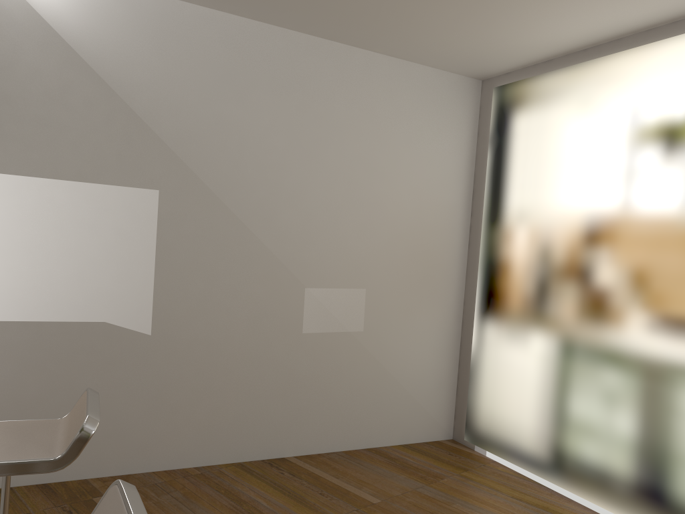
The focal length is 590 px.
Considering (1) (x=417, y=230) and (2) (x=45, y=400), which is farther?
(1) (x=417, y=230)

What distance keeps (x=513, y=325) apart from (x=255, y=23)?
8.48 feet

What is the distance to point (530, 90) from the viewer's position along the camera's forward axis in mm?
4042

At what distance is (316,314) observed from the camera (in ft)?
13.0

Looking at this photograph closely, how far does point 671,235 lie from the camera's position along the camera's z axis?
3105mm

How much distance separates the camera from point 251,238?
12.2 ft

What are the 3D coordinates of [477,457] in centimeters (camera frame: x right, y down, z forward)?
(95, 142, 419)

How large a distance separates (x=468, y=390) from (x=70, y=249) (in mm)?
2879

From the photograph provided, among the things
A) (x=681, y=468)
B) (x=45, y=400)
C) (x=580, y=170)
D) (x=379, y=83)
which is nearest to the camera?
(x=681, y=468)

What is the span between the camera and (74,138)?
10.5 ft

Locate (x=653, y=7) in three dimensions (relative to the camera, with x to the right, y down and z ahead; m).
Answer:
(1.59, -1.28, 3.03)

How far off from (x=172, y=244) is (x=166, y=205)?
0.76ft

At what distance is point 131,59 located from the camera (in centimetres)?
332

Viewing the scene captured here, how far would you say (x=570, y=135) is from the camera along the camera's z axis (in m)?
3.72

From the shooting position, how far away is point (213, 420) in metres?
3.65

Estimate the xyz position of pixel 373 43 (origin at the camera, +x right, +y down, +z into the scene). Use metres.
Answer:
(0.20, -1.40, 3.90)

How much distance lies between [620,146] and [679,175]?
41cm

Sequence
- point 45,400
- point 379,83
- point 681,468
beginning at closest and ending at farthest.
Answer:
point 681,468
point 45,400
point 379,83

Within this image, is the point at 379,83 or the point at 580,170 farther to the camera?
the point at 379,83

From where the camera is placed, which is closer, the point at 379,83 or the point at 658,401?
the point at 658,401

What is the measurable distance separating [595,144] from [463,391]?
2.02 meters

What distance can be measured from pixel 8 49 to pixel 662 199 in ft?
11.5

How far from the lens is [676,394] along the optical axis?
119 inches
